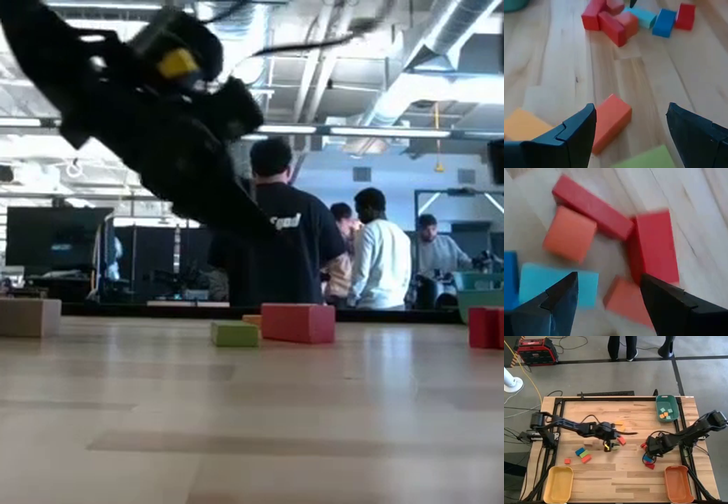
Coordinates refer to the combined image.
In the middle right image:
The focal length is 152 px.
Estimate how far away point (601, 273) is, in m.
0.140
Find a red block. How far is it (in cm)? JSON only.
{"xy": [653, 244], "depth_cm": 11.4}
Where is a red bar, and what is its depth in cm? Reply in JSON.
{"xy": [591, 207], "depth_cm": 10.4}
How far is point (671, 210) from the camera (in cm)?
14.4
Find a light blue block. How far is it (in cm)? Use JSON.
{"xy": [543, 278], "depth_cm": 11.8}
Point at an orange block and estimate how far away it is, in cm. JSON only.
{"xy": [569, 233], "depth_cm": 10.4}
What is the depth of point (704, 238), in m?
0.152
